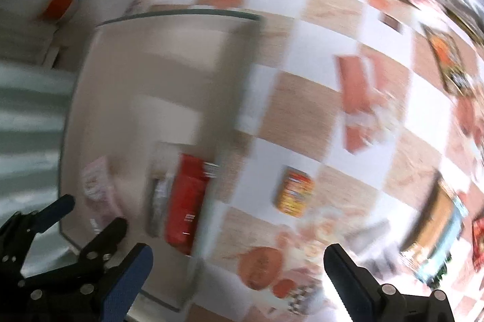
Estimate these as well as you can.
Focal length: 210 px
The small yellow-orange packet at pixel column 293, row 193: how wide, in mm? Around 21 mm
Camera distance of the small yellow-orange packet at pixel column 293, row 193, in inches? Around 5.9 in
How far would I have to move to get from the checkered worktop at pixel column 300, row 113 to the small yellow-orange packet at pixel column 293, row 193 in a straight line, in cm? Around 5.9 cm
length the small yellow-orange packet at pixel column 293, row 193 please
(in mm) Around 33 mm
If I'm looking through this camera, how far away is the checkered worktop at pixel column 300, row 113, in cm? Around 14.1 cm
